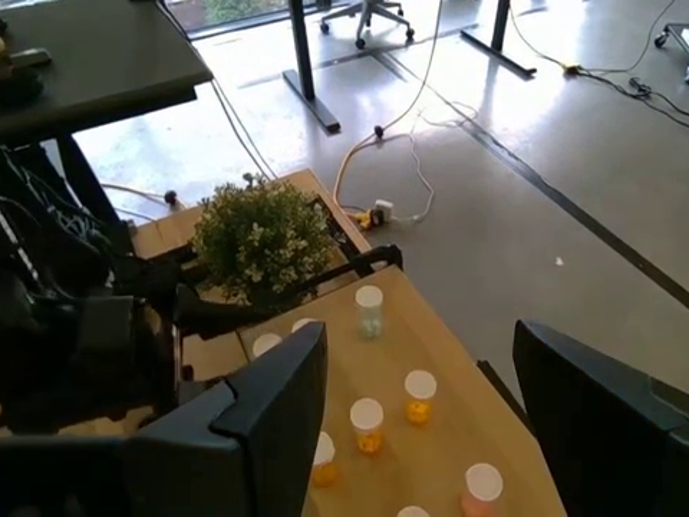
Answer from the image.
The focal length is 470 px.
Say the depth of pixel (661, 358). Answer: about 1.50 m
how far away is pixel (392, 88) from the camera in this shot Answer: about 2.87 m
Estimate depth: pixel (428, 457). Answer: about 0.41 m
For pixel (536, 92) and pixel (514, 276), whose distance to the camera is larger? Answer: pixel (536, 92)
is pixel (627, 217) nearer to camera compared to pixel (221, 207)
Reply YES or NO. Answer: NO
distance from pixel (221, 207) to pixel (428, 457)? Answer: about 0.37 m
